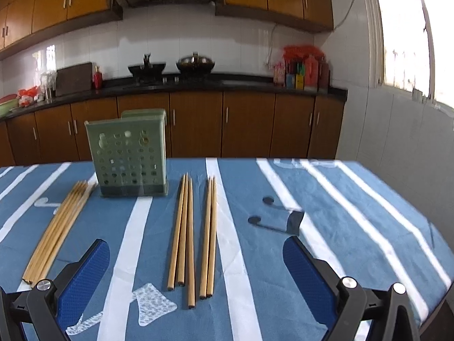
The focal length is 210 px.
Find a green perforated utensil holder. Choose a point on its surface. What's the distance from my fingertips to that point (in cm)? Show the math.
Where the fingertips would meet: at (198, 237), depth ~ 12.9 cm
Green perforated utensil holder: at (126, 146), depth ~ 32.7 cm
Ahead = object depth - fingertip depth = 32.7 - 12.9 = 19.8 cm
Right of the fingertips ~ -11.7 cm
Down from the fingertips ~ -9.0 cm
Total distance = sqrt(ahead**2 + right**2 + down**2) = sqrt(19.8**2 + (-11.7)**2 + (-9.0)**2) = 24.7 cm
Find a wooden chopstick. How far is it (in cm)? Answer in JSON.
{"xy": [213, 200], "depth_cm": 35.9}
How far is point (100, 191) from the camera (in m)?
0.39
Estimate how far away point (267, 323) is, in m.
0.17
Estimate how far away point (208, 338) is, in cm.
15.6
